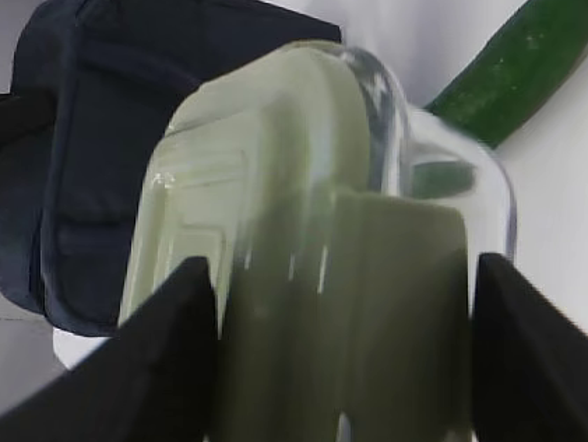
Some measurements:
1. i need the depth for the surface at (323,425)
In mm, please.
~105 mm
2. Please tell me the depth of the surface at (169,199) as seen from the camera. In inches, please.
~6.6 in
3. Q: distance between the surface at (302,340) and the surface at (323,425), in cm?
~1.3 cm
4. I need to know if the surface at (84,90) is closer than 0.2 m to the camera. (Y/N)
N
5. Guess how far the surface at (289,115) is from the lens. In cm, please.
~12.2 cm
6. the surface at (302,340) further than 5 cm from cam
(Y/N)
Y
